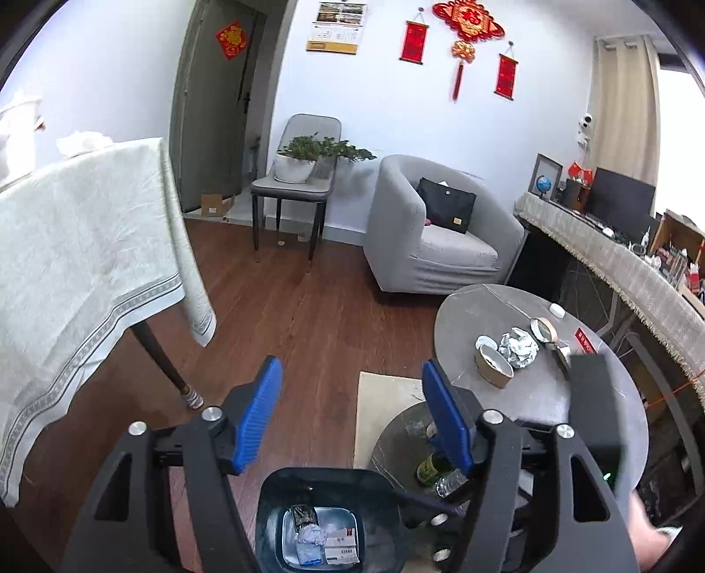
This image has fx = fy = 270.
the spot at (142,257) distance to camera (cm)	33.2
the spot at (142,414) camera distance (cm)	58.9
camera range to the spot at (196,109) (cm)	156.1
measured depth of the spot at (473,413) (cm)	7.9
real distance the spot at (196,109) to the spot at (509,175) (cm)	243.3
